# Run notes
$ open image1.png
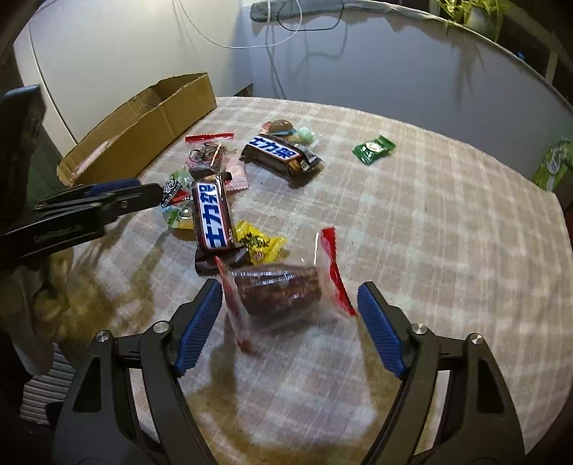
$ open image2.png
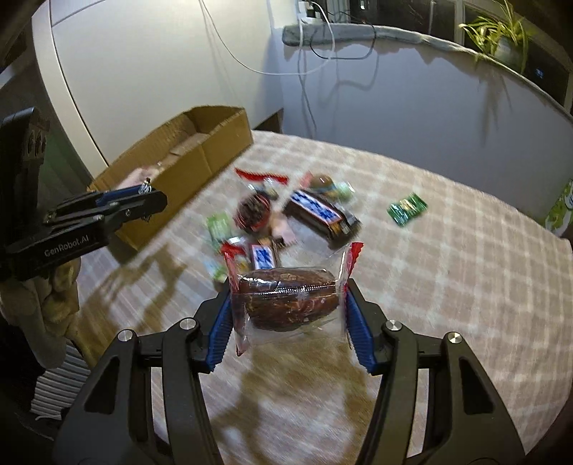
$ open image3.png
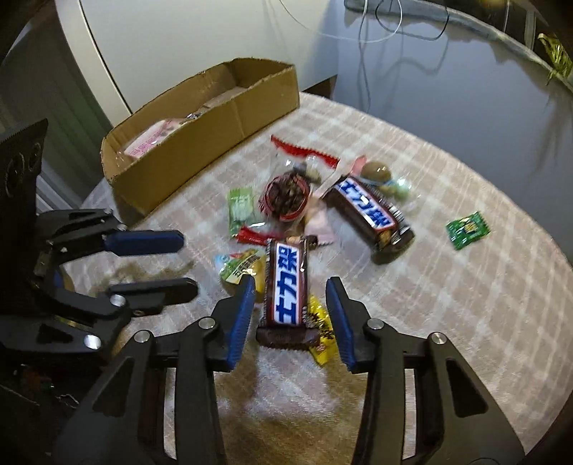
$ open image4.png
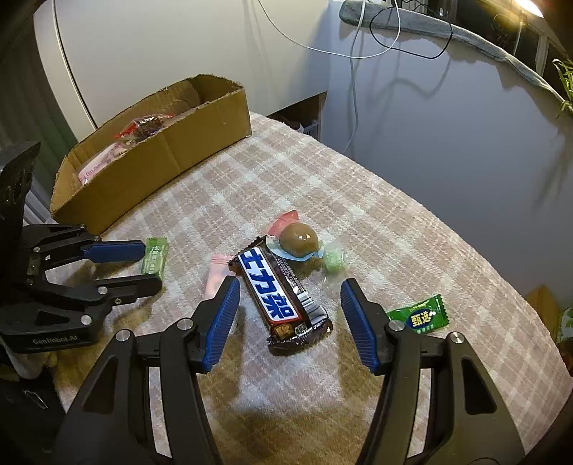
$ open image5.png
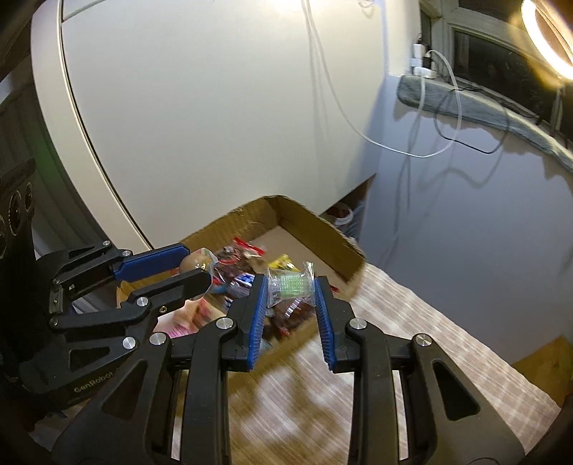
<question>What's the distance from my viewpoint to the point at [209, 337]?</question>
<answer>66 mm</answer>
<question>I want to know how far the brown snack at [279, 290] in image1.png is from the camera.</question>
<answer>113 mm</answer>
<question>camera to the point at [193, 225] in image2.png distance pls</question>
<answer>246 mm</answer>
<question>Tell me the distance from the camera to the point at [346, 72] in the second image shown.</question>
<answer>537 mm</answer>
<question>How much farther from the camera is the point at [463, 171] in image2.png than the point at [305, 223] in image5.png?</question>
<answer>262 mm</answer>
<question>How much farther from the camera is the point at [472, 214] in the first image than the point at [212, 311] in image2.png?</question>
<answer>74 mm</answer>
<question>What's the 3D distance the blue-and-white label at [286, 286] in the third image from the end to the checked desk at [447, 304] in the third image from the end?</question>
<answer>124 mm</answer>
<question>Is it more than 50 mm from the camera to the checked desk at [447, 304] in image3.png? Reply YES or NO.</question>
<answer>YES</answer>
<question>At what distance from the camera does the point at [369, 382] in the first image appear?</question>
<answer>99 mm</answer>
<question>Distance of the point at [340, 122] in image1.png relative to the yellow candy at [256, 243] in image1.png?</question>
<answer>193 mm</answer>
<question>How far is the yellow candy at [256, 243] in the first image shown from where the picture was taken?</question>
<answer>152 mm</answer>
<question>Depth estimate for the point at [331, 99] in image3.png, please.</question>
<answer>710 mm</answer>
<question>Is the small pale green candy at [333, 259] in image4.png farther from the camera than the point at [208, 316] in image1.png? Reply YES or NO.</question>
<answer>YES</answer>
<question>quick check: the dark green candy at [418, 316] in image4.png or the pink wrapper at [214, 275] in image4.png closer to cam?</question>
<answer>the dark green candy</answer>
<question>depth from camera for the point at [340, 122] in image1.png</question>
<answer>248 mm</answer>
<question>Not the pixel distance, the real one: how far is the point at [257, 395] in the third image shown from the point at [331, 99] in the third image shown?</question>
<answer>852 mm</answer>
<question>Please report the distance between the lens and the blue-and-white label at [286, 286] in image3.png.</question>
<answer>132 mm</answer>
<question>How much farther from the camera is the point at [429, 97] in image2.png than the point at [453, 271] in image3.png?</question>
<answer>317 mm</answer>
